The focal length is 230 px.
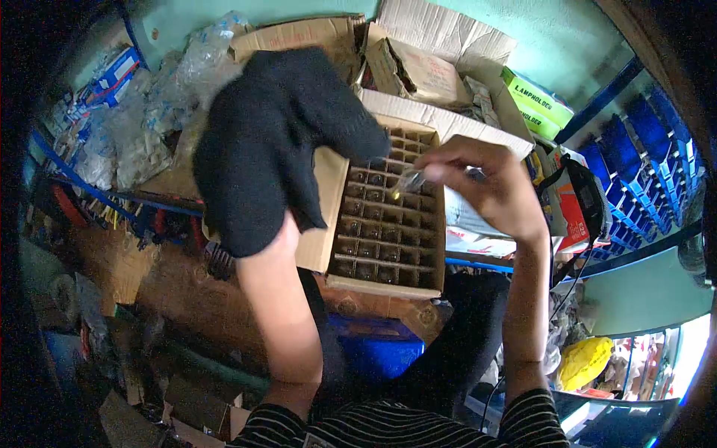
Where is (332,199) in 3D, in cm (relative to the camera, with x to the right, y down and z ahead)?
(-4.6, -3.6, 26.9)

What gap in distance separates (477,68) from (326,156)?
48.7 centimetres

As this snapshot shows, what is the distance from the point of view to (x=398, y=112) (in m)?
0.34

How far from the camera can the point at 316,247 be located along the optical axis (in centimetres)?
24.2

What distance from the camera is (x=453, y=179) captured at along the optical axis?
0.20m

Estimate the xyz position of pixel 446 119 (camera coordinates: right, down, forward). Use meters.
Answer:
(0.121, -0.179, 0.326)

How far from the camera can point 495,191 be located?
18.2cm

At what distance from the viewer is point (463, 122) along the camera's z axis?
0.33 meters

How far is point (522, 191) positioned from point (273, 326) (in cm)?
26.3

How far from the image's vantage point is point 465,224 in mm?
317

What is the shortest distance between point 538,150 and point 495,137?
10.70 inches

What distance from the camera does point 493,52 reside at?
378 millimetres

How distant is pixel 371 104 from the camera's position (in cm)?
32.9

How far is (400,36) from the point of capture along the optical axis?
40.1 centimetres

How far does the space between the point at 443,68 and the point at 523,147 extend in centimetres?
23.4

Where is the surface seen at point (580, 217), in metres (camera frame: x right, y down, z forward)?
(0.481, -0.029, 0.362)
